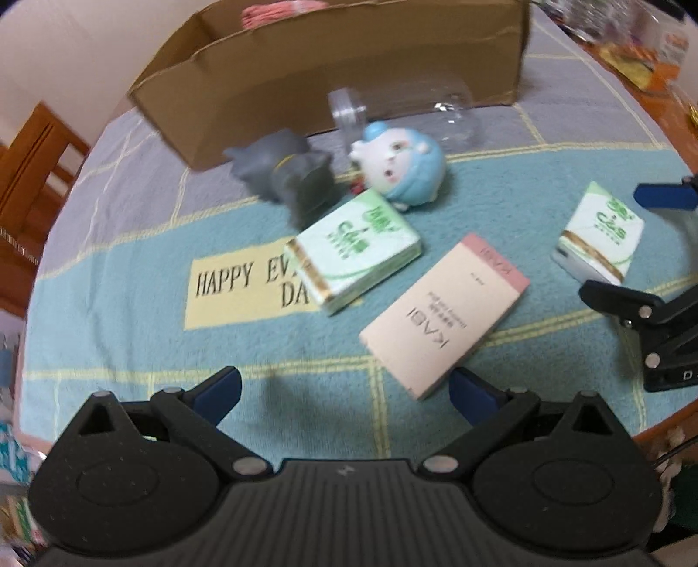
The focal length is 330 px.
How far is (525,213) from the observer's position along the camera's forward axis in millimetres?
176

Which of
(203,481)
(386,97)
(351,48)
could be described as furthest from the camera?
(386,97)

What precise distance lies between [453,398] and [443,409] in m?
0.019

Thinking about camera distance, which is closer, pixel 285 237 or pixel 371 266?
pixel 371 266

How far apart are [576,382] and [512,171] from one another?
0.462 feet

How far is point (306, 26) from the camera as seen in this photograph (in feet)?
0.474

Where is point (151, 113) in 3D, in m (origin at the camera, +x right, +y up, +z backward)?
(-0.146, 0.136, -0.185)

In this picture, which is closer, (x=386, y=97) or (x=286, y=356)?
(x=286, y=356)

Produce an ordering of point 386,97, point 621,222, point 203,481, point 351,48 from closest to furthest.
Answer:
point 203,481 < point 621,222 < point 351,48 < point 386,97

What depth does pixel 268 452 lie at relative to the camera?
0.154m

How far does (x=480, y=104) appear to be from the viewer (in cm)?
21.5

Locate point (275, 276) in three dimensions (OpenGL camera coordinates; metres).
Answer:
(-0.042, 0.011, -0.195)

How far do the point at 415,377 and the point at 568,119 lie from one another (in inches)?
9.84

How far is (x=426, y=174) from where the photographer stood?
0.527 ft

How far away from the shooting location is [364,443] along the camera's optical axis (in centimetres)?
14.7

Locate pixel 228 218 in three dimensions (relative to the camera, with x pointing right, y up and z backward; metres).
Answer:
(-0.086, 0.056, -0.225)

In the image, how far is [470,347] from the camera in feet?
0.442

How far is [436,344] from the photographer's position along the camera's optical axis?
13.9 cm

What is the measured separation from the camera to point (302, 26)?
0.144m

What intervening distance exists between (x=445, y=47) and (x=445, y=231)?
0.424 ft

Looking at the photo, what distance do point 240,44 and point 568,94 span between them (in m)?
0.283

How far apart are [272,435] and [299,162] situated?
0.149 metres

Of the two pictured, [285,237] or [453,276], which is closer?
[453,276]
